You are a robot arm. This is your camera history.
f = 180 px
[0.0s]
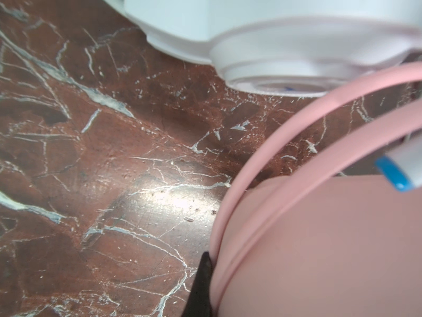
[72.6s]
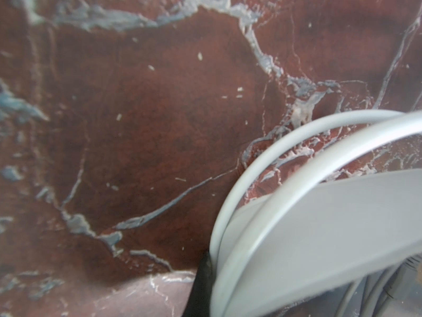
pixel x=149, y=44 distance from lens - 6.6 cm.
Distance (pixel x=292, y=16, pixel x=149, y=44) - 6.5 cm.
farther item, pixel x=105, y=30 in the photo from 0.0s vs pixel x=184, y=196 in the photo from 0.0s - Pixel x=184, y=196 in the photo from 0.0s.
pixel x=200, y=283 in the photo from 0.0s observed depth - 7.1 cm.
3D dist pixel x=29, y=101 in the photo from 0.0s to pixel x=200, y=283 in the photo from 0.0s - 15.5 cm.
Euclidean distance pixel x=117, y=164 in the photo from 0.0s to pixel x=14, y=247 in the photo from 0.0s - 11.3 cm.
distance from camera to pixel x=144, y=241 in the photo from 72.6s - 8.4 cm.
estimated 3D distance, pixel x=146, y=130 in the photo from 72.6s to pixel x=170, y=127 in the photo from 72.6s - 1.0 cm.
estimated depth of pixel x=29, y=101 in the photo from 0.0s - 12.5 cm.
